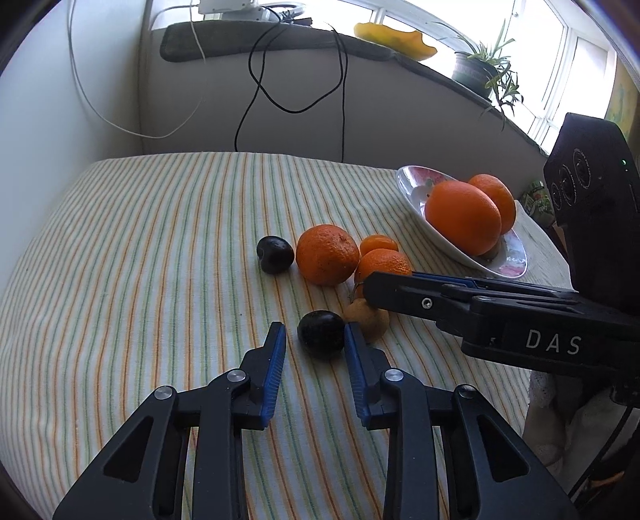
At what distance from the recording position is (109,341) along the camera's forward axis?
0.098 meters

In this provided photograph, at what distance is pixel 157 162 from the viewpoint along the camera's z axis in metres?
0.219

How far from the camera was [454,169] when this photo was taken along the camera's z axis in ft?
1.843

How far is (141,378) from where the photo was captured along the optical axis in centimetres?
9.2

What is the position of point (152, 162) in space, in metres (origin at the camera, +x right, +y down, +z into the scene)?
(-0.186, -0.118, 0.218)

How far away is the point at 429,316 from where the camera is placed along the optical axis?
98mm

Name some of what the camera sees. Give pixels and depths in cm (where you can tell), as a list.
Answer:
- potted plant (476, 70)
- big mandarin (327, 254): 14.0 cm
- dark plum (321, 334): 11.5 cm
- brown kiwi (370, 320): 12.6 cm

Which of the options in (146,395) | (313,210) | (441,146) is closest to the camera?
(146,395)

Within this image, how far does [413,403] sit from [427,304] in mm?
48

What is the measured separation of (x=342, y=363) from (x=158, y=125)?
50.1 centimetres

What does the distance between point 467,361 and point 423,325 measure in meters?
0.044

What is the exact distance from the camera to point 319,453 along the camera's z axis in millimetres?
90

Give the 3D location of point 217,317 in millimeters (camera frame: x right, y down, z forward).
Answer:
(-55, 29, 129)

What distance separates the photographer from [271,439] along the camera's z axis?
9.1 centimetres

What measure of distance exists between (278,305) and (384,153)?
0.489 m

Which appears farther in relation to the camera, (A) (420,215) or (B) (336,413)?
(A) (420,215)

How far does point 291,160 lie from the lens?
266mm

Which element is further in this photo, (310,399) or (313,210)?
(313,210)
